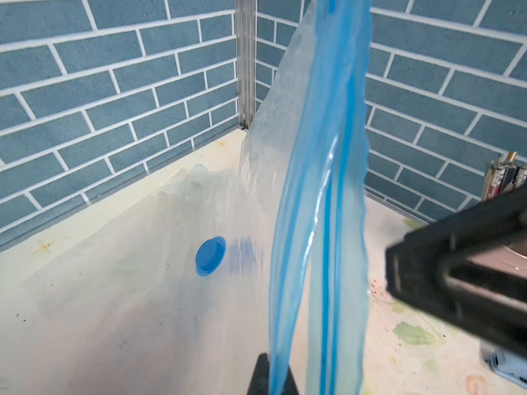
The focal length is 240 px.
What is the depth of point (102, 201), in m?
0.42
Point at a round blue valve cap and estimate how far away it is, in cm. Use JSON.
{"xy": [211, 256], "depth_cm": 36.5}
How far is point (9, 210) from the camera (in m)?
0.36
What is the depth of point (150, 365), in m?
0.27
